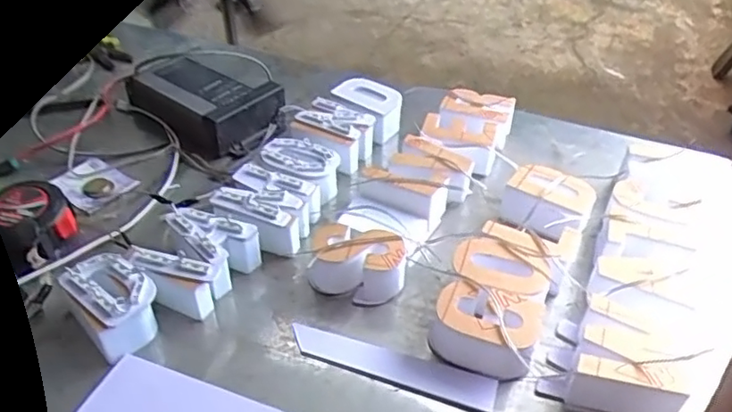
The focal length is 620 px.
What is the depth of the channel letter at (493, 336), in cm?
51.9
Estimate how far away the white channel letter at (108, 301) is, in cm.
53.2
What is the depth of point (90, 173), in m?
0.679
